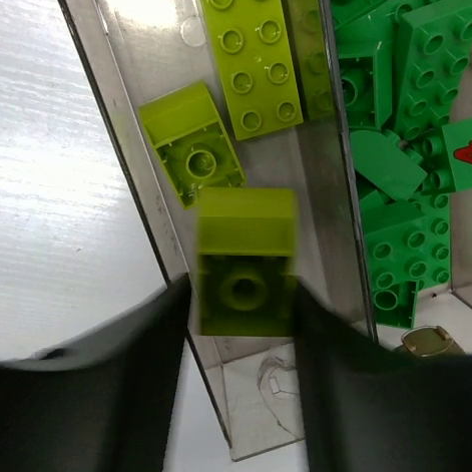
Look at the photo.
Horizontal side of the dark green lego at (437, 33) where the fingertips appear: left
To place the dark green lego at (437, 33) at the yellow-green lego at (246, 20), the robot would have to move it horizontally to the left in the image.
